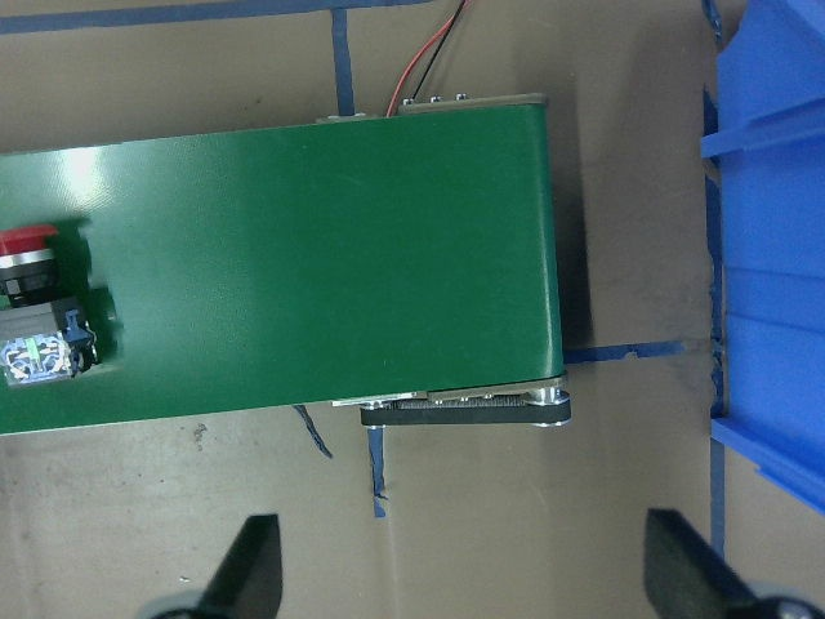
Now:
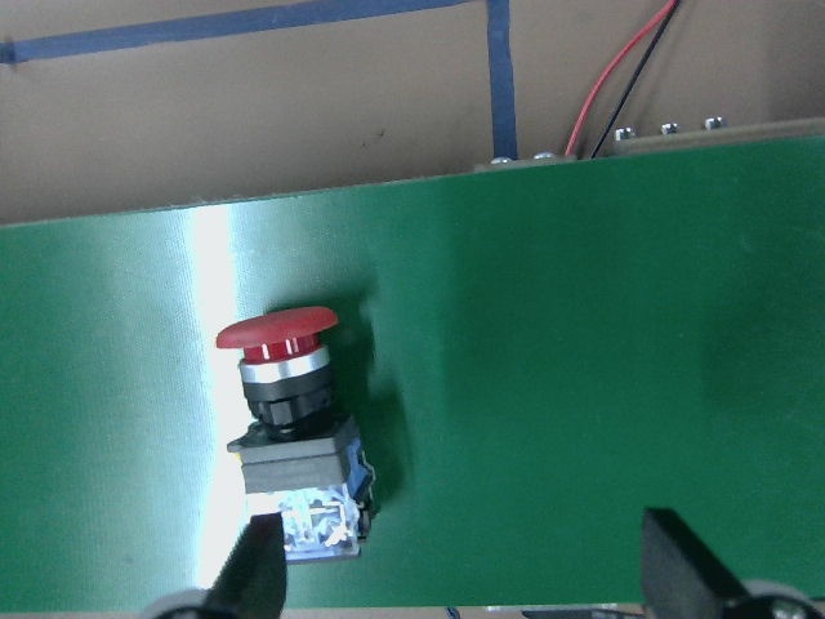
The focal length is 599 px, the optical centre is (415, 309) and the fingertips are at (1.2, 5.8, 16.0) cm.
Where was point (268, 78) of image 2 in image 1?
[172, 57]
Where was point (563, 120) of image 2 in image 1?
[386, 94]
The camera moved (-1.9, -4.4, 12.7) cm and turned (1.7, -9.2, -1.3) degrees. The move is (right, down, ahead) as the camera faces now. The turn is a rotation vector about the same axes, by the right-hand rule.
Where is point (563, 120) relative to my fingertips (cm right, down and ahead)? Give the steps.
Match in image 1: (386, 94)
Lens distortion: small
Without the rotation = (386, 94) rotated by (-1.7, 9.2, 1.3) degrees = (487, 113)
Disparity in x = 487 - 563 = -76 px
Pixels from centre = 487 - 415 = 72 px
Depth = (focal length × move right - pixels from centre × move ahead) / disparity = (599 × (-1.9) - 72 × 12.7) / (-76) = (-1138.1 - 914.4) / (-76) = -2052.5 / (-76) = 27.0 cm
Right of the camera = (x - centre x) × depth / focal length = (563 - 415) × 27.0 / 599 = 6.7 cm
Down from the camera = (y - centre y) × depth / focal length = (120 - 309) × 27.0 / 599 = -8.5 cm
Offset = (right, down, depth) - fingertips = (6.7, -8.5, 27.0) - (1.2, 5.8, 16.0) = (5.5, -14.3, 11.0) cm
Between the fingers? no
